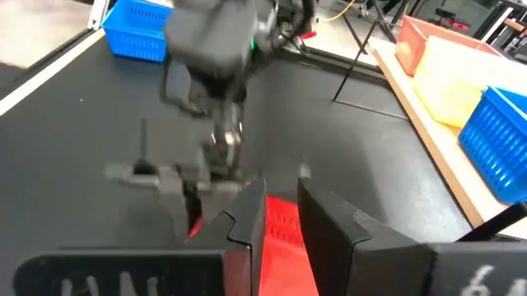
**Would you be wrong to say the yellow basket @ 458,69 is in neither the centre nor the right of the picture?**
Yes.

**Would the yellow basket @ 458,69 mostly fit inside a crop of the image's left half?**
No.

